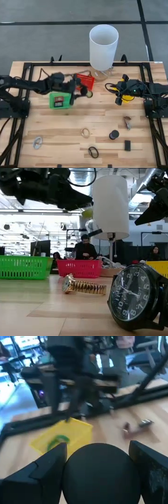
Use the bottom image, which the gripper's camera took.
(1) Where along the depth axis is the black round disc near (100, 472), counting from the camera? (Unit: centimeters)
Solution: ~8.3 cm
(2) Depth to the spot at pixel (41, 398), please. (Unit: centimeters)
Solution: ~238.2 cm
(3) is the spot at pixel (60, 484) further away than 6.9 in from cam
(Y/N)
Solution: N
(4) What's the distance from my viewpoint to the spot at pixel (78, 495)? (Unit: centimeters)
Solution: ~7.7 cm
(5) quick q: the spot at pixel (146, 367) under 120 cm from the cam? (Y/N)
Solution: N
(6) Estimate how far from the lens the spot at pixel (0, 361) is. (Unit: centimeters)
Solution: ~362.4 cm
